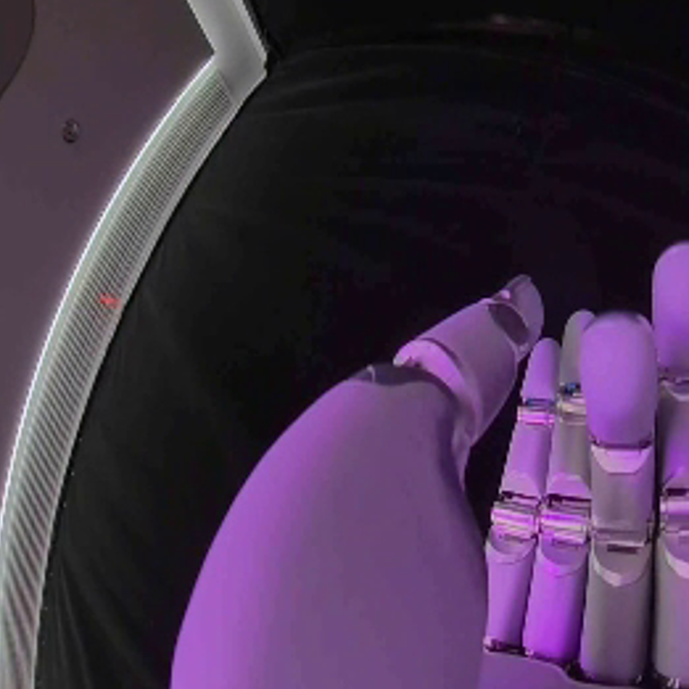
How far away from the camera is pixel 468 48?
1.131 meters

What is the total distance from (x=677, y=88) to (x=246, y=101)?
6.222 ft

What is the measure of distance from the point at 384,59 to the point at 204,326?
1.050m

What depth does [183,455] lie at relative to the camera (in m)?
0.915

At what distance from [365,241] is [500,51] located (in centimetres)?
78.9

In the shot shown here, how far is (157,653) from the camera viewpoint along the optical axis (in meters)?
0.744

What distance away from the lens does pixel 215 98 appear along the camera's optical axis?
1.835 m

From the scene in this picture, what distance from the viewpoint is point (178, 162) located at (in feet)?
5.544

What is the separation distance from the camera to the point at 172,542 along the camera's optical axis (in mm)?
832

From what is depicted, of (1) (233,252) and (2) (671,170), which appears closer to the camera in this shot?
(2) (671,170)

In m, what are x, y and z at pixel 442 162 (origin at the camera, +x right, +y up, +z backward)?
(0.234, 0.394, -0.898)

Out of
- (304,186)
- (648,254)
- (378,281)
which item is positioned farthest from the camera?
(304,186)

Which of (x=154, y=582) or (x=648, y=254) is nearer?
(x=648, y=254)

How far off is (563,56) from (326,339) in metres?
1.055

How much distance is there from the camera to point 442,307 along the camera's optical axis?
2.303 ft

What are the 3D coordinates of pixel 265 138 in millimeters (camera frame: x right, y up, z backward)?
(-354, 684, -1458)

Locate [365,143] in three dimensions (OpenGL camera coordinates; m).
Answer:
(0.042, 0.501, -1.087)

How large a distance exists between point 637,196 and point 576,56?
58.5 cm

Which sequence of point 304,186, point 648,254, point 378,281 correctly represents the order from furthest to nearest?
point 304,186
point 378,281
point 648,254

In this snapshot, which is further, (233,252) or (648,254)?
(233,252)

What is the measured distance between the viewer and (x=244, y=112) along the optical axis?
1.767 m

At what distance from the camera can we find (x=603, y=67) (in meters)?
0.837

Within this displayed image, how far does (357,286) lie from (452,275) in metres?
0.220
